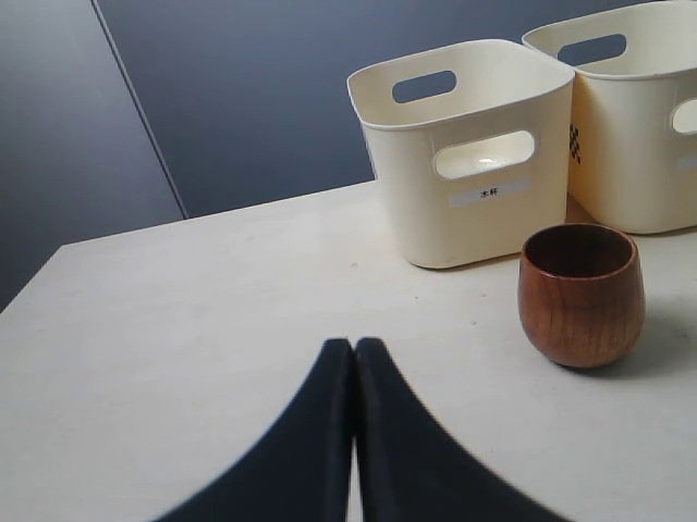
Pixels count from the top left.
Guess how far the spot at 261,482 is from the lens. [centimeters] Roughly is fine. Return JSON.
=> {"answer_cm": 7}
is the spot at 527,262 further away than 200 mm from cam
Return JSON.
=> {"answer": true}
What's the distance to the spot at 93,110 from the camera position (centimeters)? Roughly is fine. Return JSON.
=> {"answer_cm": 100}
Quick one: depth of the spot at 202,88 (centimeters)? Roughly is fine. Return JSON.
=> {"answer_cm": 100}
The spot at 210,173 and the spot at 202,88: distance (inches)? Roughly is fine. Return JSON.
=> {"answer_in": 7}
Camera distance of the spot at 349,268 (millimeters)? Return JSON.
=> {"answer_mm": 557}
